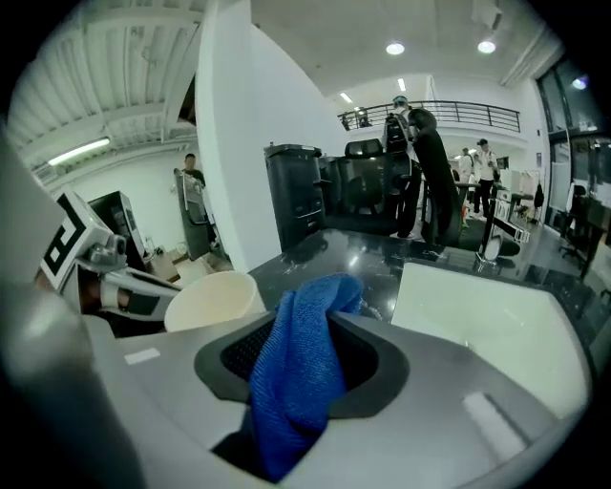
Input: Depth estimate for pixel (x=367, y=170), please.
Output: Roughly 1154 millimetres
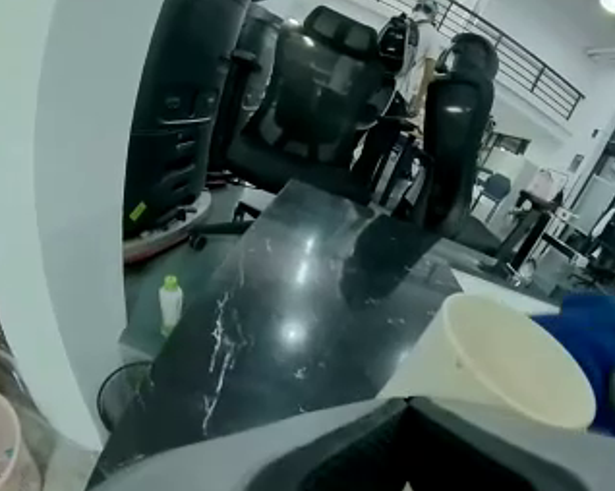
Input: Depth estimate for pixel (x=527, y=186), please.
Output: Roughly 4578 millimetres
